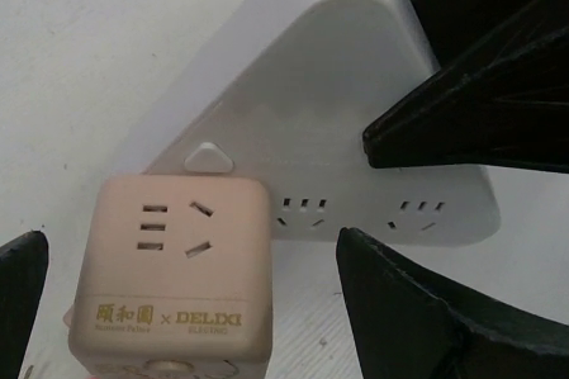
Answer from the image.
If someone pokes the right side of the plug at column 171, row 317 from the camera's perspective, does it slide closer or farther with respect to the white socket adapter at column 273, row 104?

farther

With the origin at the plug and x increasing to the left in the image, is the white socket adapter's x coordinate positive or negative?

negative

